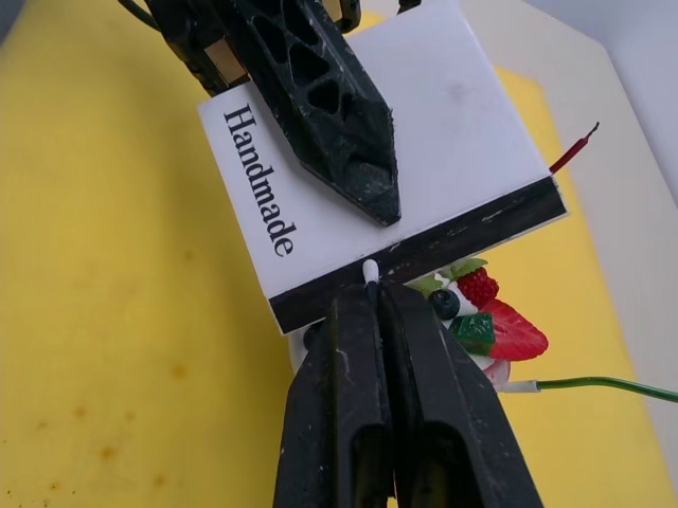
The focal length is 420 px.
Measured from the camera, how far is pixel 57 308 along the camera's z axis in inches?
7.05

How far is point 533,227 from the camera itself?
0.116m

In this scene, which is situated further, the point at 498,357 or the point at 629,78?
the point at 629,78

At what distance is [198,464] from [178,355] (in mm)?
49

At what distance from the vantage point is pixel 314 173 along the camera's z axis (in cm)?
11.9

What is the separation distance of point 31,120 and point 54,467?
0.543ft

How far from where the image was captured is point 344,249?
4.72 inches

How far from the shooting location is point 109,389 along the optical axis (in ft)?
0.579

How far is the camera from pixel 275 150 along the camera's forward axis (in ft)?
0.409

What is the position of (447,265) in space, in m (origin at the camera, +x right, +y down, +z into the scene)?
(0.031, 0.004, 0.118)

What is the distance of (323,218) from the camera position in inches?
4.79

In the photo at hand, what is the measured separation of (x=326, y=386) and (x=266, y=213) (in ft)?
0.229

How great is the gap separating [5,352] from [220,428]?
0.309ft

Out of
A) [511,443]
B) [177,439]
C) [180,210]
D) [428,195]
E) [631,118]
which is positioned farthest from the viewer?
[631,118]

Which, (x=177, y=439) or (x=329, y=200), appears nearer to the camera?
(x=329, y=200)

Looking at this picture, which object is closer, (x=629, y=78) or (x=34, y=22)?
(x=34, y=22)

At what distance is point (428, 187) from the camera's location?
118 mm

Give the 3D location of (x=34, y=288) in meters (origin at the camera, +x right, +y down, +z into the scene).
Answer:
(-0.134, 0.016, 0.178)

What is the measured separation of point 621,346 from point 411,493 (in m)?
0.404

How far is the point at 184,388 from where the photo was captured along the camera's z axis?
190 mm

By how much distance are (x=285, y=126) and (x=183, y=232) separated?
0.406 ft

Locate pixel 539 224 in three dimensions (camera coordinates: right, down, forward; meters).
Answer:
(0.057, -0.008, 0.116)

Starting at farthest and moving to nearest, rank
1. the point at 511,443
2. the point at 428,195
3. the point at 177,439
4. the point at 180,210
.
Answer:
the point at 180,210 > the point at 177,439 > the point at 428,195 > the point at 511,443
